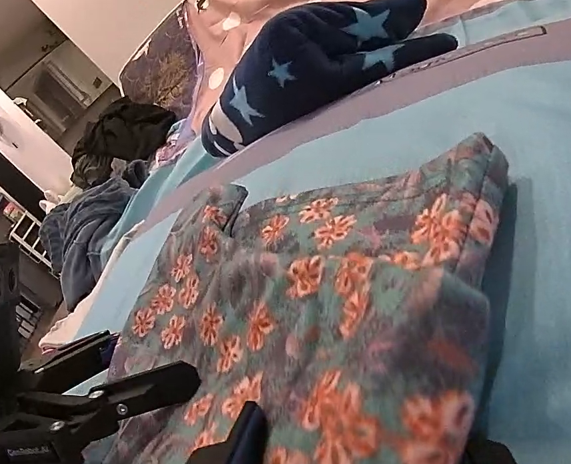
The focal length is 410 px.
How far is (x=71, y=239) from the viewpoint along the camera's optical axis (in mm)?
1063

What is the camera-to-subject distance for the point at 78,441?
14.0 cm

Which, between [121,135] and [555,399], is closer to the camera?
[555,399]

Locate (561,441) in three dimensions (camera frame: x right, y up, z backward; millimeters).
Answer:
(63, -47, -69)

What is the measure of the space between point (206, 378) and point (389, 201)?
105 millimetres

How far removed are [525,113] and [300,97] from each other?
228 mm

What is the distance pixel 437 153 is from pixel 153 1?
1634 mm

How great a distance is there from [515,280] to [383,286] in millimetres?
43

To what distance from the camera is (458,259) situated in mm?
104

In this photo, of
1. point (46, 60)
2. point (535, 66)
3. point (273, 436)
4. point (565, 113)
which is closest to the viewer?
point (273, 436)

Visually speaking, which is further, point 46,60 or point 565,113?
point 46,60

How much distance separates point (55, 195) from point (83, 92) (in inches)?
50.32

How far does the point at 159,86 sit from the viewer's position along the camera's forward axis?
1427 mm

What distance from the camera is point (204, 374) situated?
0.549 feet

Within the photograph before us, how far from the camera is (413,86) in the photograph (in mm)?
258

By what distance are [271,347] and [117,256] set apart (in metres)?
0.693

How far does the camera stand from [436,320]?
87mm

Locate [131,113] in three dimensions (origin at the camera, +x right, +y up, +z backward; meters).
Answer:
(-0.547, 0.429, -1.342)

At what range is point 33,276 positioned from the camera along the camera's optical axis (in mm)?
4089

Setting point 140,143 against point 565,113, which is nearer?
point 565,113

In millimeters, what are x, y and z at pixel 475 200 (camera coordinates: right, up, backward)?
(58, 11, -118)

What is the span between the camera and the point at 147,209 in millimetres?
1004

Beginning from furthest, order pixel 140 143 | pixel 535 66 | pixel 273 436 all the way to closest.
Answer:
1. pixel 140 143
2. pixel 535 66
3. pixel 273 436
